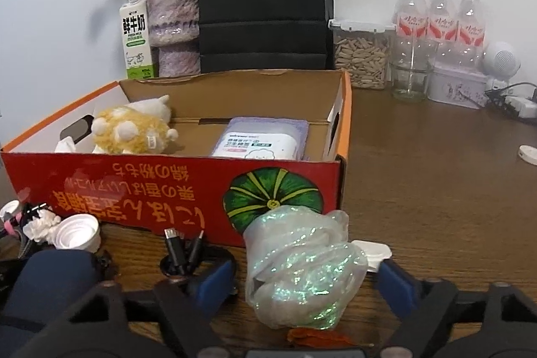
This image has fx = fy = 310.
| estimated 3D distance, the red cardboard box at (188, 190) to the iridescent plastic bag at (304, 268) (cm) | 9.8 |
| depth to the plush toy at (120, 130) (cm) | 27.1 |
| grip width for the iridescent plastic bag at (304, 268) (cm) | 5.1 |
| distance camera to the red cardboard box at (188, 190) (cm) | 18.2 |
